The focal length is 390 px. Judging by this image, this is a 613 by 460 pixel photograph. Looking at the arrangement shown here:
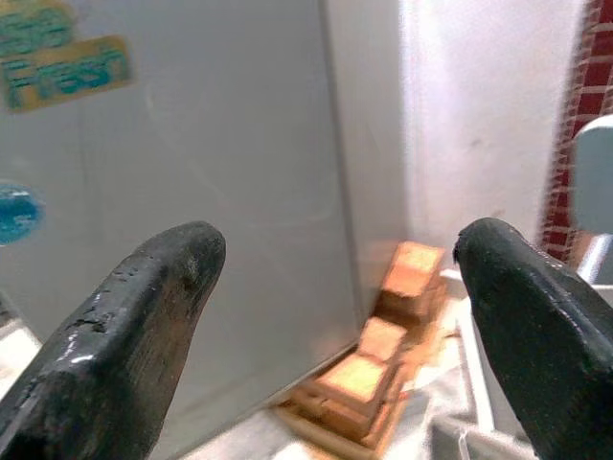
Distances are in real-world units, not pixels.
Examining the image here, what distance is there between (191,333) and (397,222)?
2.840 feet

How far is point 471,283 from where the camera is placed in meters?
0.093

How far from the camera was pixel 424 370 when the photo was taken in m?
0.902

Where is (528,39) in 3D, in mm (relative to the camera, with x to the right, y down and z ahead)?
(409, -342, 692)

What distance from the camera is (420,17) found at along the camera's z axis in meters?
0.774

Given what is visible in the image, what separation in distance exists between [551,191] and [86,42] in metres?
0.845

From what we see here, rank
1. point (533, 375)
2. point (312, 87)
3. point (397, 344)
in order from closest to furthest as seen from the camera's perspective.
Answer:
point (533, 375)
point (312, 87)
point (397, 344)

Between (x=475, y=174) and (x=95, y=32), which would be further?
(x=475, y=174)

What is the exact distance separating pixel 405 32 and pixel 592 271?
23.36 inches

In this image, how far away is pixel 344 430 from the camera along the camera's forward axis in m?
0.786

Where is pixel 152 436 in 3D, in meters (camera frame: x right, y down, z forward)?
(-0.028, 0.038, 0.070)

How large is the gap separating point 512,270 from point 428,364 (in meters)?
0.931

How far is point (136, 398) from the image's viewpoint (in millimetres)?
63

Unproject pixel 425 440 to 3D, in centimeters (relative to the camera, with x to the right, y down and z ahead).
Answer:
(25.5, 44.6, 80.1)

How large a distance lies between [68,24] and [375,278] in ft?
2.205

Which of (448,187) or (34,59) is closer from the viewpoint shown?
(34,59)

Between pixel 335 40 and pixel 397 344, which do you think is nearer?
pixel 335 40

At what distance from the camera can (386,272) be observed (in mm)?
884

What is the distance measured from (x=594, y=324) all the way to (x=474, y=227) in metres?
0.039

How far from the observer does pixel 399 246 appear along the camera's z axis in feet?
3.127

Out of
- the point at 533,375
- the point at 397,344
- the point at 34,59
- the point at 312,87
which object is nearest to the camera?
the point at 533,375

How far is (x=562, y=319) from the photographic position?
0.205 ft

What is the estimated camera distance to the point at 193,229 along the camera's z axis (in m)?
0.094
